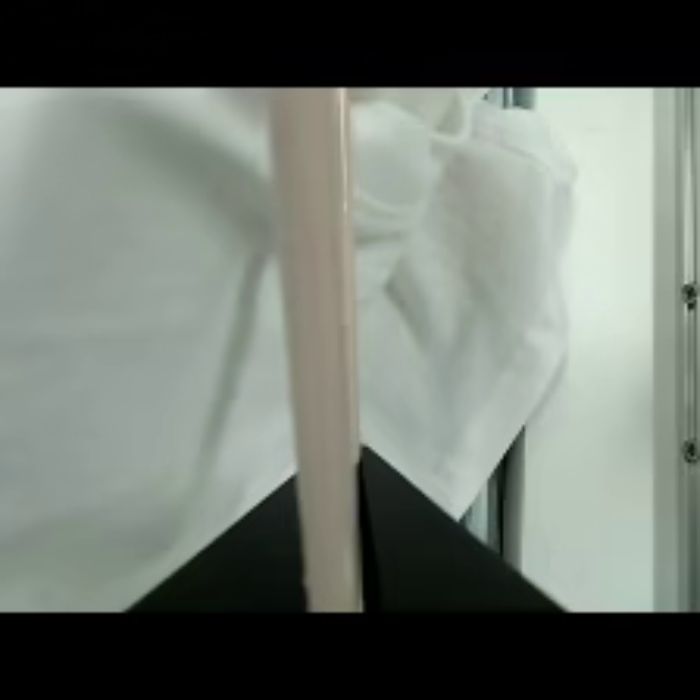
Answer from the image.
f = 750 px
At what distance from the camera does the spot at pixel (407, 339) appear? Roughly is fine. 30 cm.
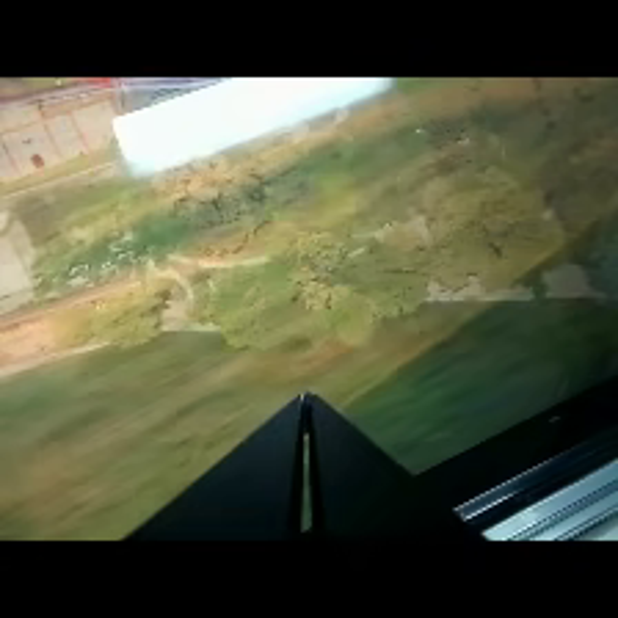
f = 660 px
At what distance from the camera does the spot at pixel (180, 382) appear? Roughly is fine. 46 cm.
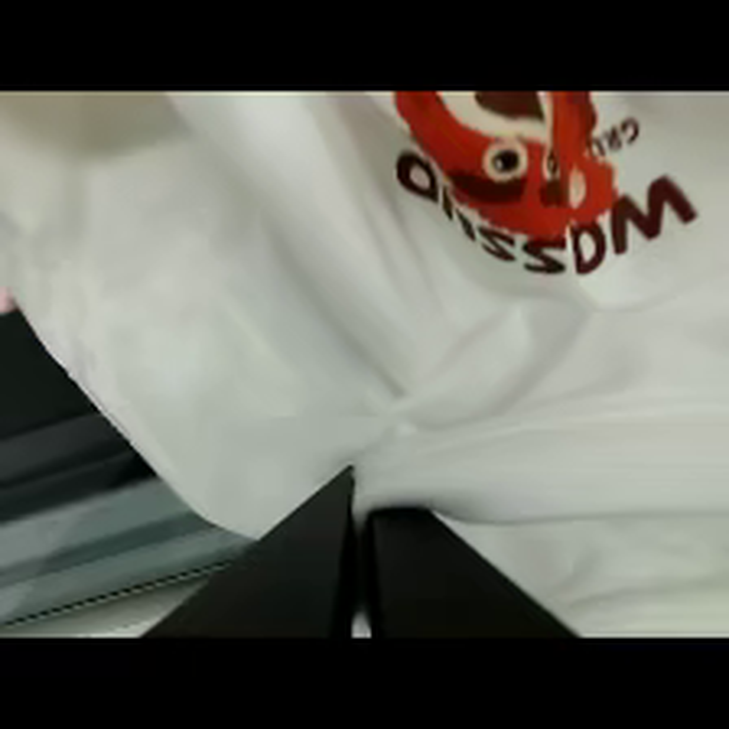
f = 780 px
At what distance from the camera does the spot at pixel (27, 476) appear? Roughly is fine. 23 cm.
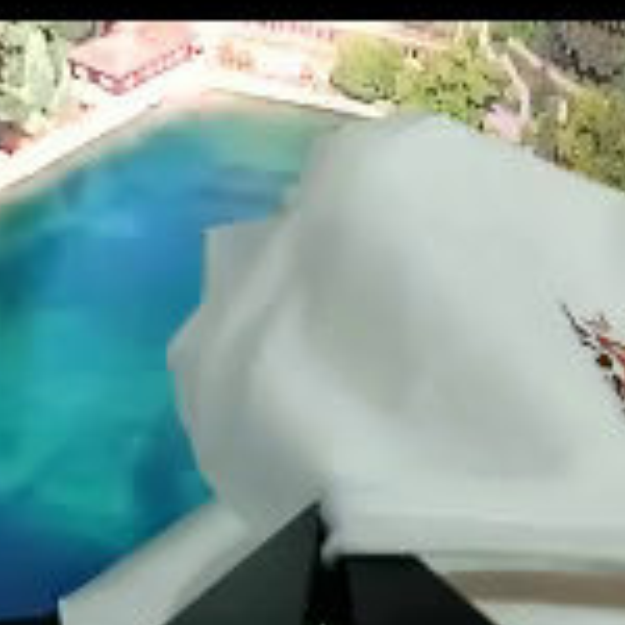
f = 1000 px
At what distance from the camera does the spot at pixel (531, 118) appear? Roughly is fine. 44 cm.
